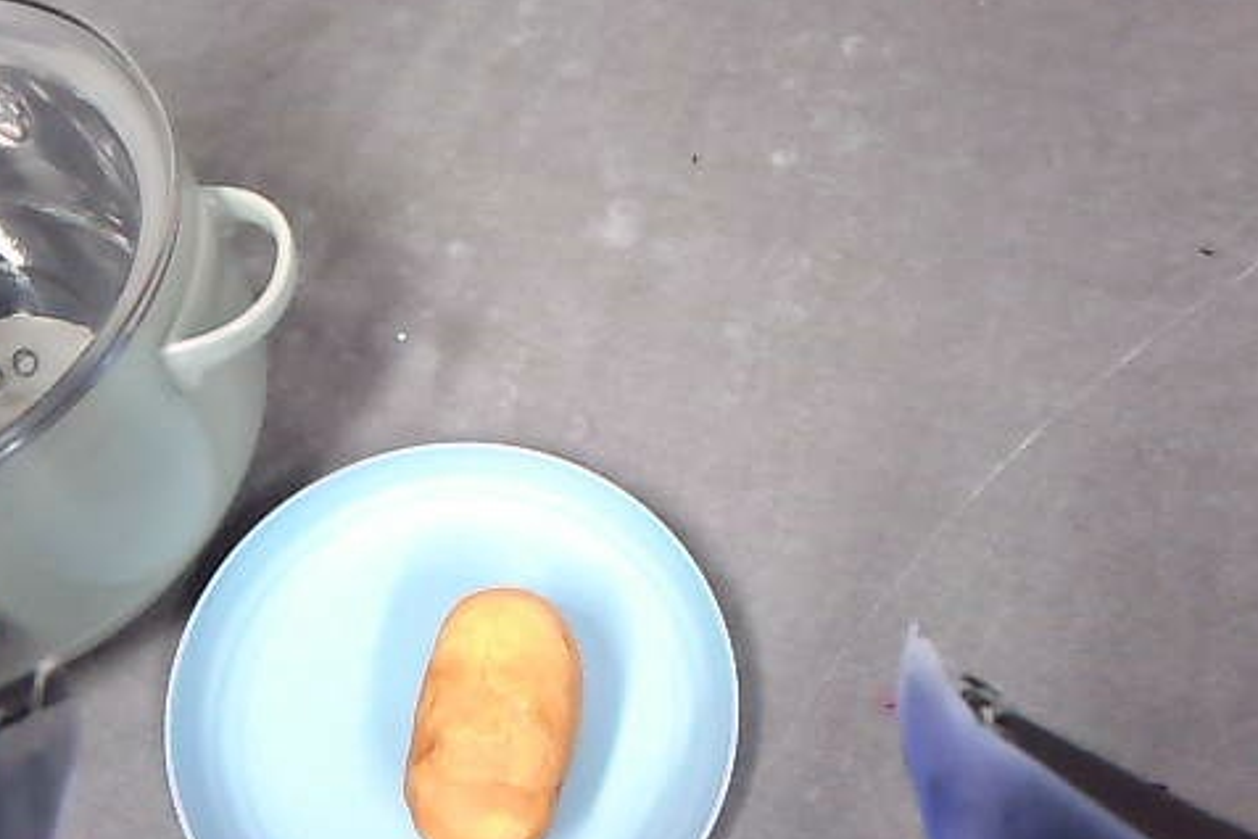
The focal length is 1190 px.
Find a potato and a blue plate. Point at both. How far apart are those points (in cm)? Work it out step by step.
Potato: pixel (497, 718), depth: about 37.5 cm
Blue plate: pixel (299, 668), depth: about 44.3 cm
Difference across the image: about 7.4 cm
Depth difference = 44.3 - 37.5 = 6.8 cm
Distance = sqrt(difference across the image^2 + depth difference^2) = sqrt(7.4^2 + 6.8^2) = 10.0 cm
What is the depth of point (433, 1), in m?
0.63
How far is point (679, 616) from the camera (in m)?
0.44
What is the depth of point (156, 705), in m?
0.44
